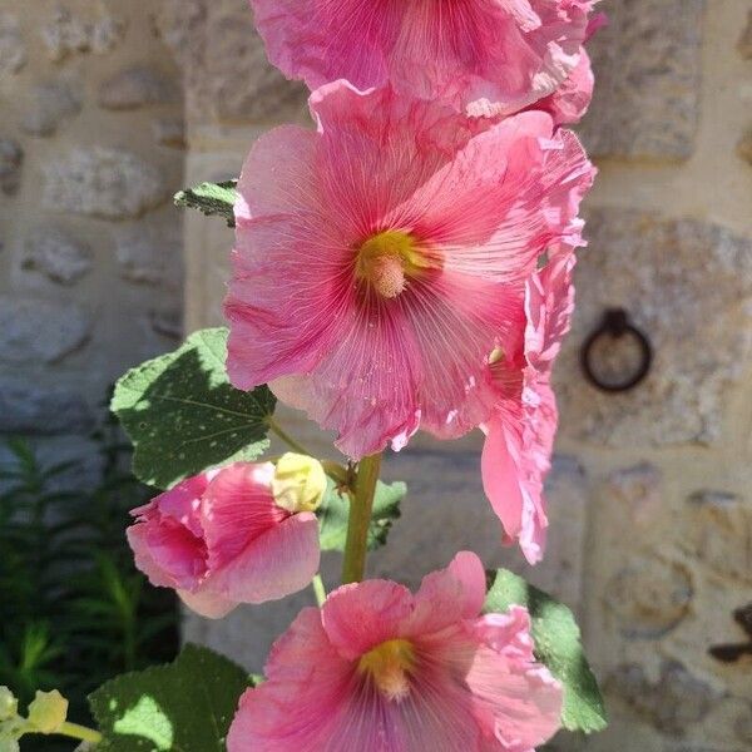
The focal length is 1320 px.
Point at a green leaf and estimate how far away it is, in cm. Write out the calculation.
Position in the image: (189, 412)
Edge pixels: (123, 426), (272, 395)
Size in pixels = √((272 − 123)² + (426 − 395)²) = 152 px
True size ≈ 5.2 cm
Distance from the camera = focal length × true size ÷ size in pixels = 1320 × 5.2 ÷ 152 = 45.2 cm
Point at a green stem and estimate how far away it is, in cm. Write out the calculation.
Position in the image: (360, 519)
Edge pixels: (350, 582), (371, 455)
Size in pixels = √((371 − 350)² + (582 − 455)²) = 129 px
True size ≈ 4.0 cm
Distance from the camera = focal length × true size ÷ size in pixels = 1320 × 4.0 ÷ 129 = 40.9 cm
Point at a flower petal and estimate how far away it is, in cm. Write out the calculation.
Position in the image: (272, 563)
Edge pixels: (222, 594), (317, 534)
Size in pixels = √((317 − 222)² + (594 − 534)²) = 112 px
True size ≈ 3.1 cm
Distance from the camera = focal length × true size ÷ size in pixels = 1320 × 3.1 ÷ 112 = 36.5 cm
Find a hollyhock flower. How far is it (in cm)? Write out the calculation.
Position in the image: (391, 258)
Edge pixels: (282, 397), (519, 115)
Size in pixels = √((519 − 282)² + (397 − 115)²) = 368 px
True size ≈ 9.4 cm
Distance from the camera = focal length × true size ÷ size in pixels = 1320 × 9.4 ÷ 368 = 33.7 cm
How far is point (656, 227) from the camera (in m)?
0.648
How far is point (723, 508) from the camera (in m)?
0.669
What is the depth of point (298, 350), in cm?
33.6
